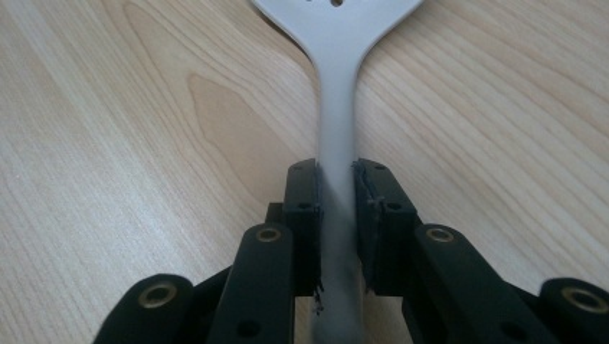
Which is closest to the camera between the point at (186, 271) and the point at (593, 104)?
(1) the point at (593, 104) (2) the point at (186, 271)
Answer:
2
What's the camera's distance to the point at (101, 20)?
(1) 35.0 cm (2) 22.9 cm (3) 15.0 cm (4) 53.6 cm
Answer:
3
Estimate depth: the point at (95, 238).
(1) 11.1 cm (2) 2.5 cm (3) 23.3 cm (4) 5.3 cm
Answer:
1
